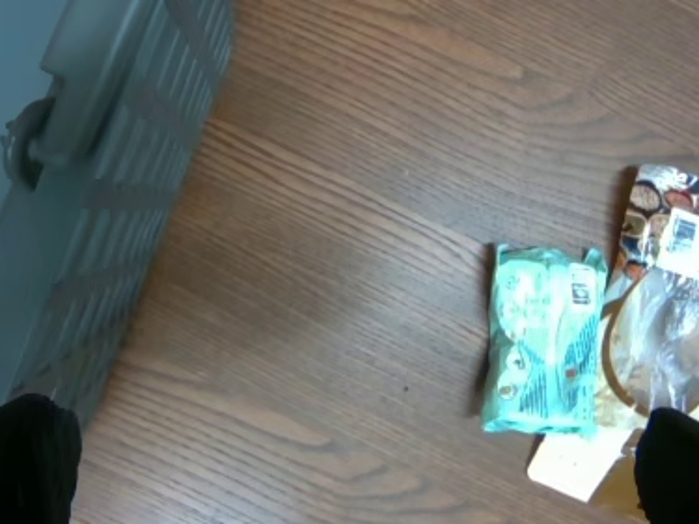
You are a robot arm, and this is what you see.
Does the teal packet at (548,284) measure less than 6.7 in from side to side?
yes
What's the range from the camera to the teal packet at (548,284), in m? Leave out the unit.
0.389
